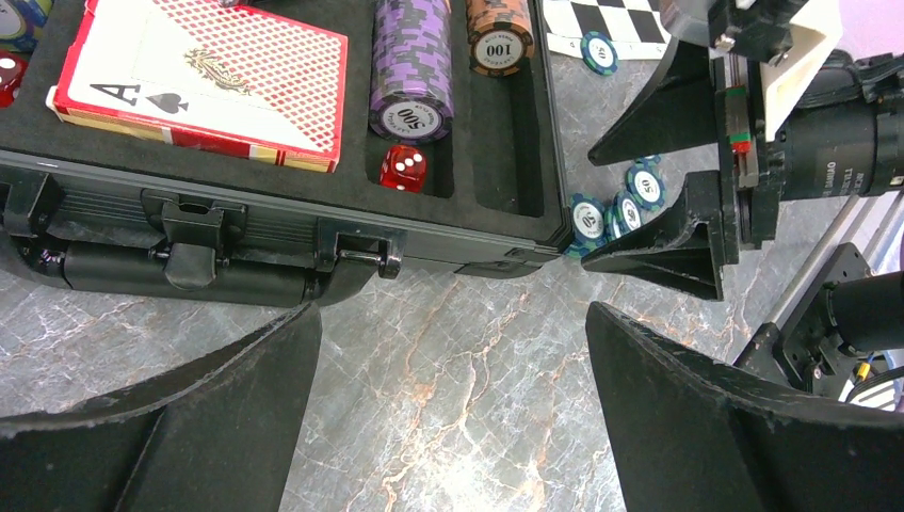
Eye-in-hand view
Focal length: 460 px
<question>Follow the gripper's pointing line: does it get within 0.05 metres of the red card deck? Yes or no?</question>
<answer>no</answer>
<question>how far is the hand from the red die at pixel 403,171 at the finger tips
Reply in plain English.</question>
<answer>0.08 metres, roughly.</answer>
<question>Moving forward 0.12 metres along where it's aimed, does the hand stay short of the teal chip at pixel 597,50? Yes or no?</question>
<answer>yes</answer>
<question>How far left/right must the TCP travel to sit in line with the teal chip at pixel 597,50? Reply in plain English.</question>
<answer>Roughly 0.12 metres to the right for the teal chip at pixel 597,50.</answer>
